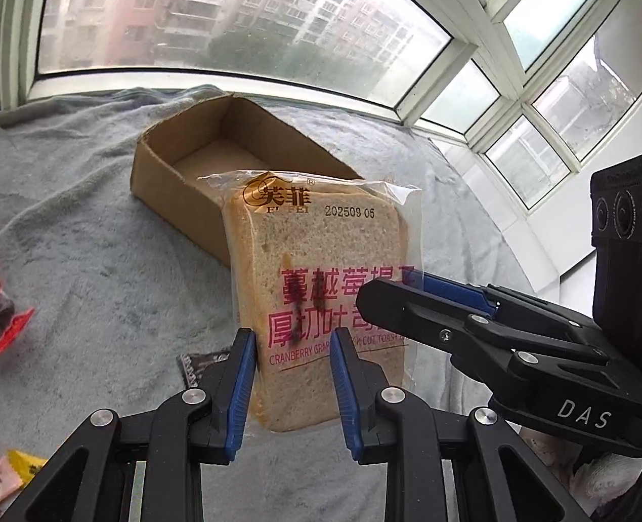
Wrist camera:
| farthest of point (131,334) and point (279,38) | Point (279,38) |
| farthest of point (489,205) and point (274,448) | Point (489,205) |
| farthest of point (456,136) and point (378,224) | Point (456,136) |
